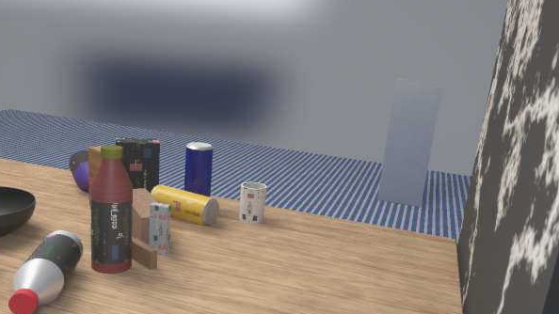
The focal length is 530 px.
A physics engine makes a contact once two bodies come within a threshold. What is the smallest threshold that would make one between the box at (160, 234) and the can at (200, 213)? ~13 cm
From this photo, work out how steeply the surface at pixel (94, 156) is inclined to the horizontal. ~90°
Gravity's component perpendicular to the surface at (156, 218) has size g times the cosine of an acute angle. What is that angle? ~90°
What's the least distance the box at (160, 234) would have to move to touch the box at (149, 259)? ~2 cm
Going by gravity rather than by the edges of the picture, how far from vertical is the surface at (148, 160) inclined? ~0°
